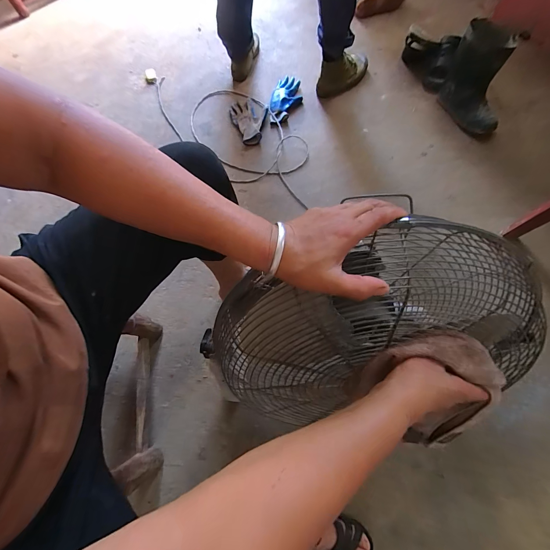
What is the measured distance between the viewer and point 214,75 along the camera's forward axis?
3.720 feet

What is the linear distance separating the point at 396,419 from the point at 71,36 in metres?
1.852

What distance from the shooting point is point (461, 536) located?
62.1 centimetres

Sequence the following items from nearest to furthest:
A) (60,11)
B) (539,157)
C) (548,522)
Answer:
1. (548,522)
2. (539,157)
3. (60,11)

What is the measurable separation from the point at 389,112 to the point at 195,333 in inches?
41.76

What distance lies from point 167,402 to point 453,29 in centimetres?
190.6

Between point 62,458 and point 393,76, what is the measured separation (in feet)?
4.771

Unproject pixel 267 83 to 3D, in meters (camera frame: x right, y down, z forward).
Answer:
(-0.029, -0.754, 1.092)

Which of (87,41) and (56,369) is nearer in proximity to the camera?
(56,369)

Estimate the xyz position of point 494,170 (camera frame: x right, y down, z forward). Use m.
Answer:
(0.741, -0.354, 0.938)

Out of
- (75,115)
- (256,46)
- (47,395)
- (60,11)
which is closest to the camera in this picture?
(75,115)

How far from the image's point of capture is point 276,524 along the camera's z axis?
0.195 meters

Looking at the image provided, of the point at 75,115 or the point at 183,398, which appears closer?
the point at 75,115

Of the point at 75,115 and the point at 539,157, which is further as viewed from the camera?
the point at 539,157

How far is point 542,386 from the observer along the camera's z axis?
27.96 inches

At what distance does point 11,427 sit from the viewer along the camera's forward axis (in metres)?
0.257

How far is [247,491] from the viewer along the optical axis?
210 millimetres

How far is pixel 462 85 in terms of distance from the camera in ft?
3.196

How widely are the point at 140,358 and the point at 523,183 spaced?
1256 millimetres

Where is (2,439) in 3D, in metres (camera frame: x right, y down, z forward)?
(-0.240, 0.145, 0.244)

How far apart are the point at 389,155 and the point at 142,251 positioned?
888mm

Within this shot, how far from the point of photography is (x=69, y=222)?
1.278ft

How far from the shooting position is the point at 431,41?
1.028m
